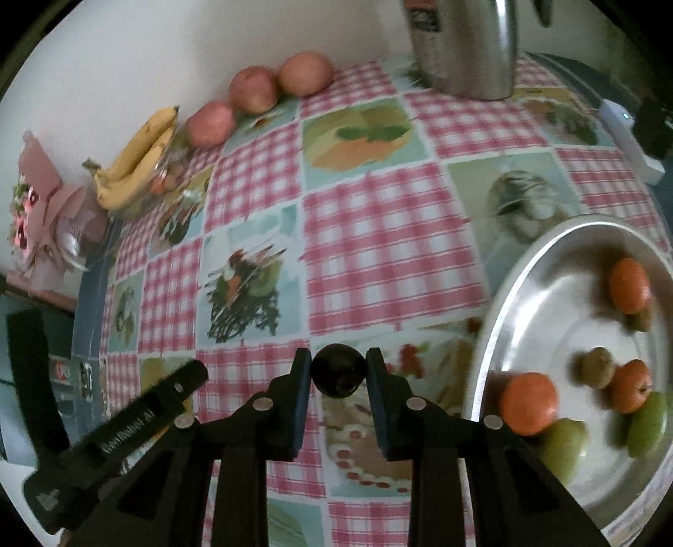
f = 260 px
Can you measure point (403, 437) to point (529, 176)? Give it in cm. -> 21.3 centimetres
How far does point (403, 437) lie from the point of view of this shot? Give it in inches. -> 2.6 inches
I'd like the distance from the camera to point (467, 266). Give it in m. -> 0.155 metres
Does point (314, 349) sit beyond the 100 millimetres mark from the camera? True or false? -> true
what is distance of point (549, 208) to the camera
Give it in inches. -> 5.5 inches
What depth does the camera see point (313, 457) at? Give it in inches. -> 6.0 inches
